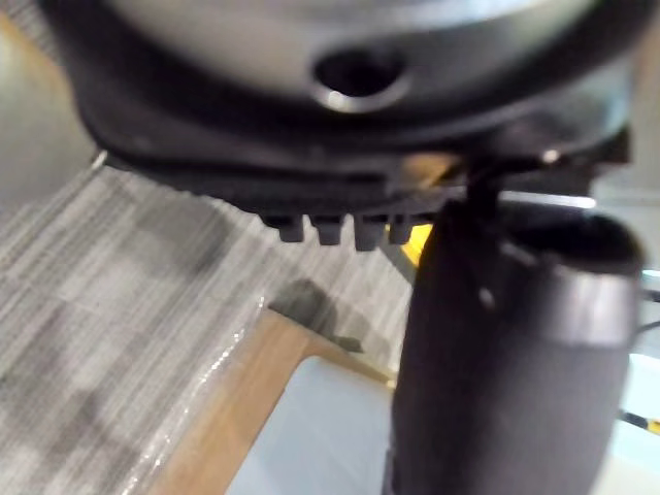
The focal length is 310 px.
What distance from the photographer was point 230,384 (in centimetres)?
67.7

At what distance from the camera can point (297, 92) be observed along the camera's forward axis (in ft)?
0.152

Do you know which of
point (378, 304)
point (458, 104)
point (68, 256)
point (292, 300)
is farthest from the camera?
point (378, 304)

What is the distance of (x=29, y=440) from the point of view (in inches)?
21.03

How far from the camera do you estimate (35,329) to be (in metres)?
0.512

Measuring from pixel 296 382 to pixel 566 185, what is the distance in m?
0.565

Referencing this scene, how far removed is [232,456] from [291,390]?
170 mm

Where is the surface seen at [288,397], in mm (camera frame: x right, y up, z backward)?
(-99, -236, -552)

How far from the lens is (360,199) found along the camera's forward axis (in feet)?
0.225

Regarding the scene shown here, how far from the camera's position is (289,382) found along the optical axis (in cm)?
57.1

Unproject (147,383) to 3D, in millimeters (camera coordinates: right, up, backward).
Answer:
(-410, -246, -649)

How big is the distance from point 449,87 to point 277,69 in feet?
0.081

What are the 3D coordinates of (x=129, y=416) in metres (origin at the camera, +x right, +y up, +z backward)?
(-0.443, -0.311, -0.639)

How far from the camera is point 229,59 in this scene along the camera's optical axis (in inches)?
1.71

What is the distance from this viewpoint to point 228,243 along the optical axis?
27.41 inches

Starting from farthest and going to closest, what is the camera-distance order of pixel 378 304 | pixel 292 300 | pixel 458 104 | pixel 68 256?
pixel 378 304 → pixel 292 300 → pixel 68 256 → pixel 458 104

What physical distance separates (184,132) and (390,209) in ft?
0.170

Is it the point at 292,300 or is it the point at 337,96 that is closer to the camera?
the point at 337,96

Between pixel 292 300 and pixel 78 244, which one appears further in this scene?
pixel 292 300

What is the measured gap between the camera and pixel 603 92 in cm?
4.5

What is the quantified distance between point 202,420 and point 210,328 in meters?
0.196

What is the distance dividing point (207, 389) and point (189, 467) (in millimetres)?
151

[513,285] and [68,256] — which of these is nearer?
[513,285]
